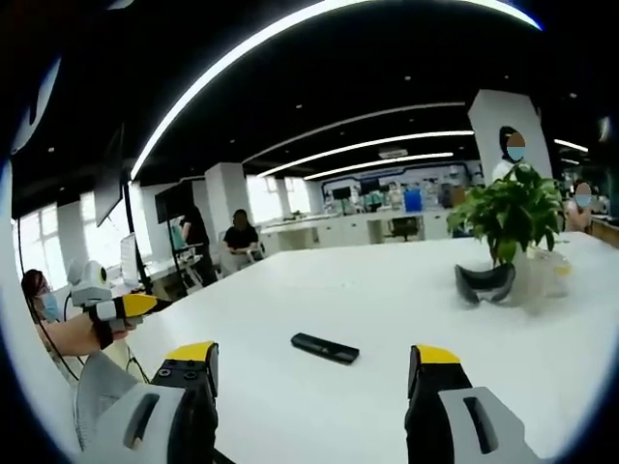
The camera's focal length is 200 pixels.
Input: Give me the depth of the spot at pixel (143,275).
Output: 0.75 m
Input: How far into the scene is the spot at pixel (268,164), counting from the camera?
Output: 4.82 m
Input: What's the as-the-crow-flies distance from the spot at pixel (180,285) to the spot at pixel (268,391)?
Output: 2.05 m
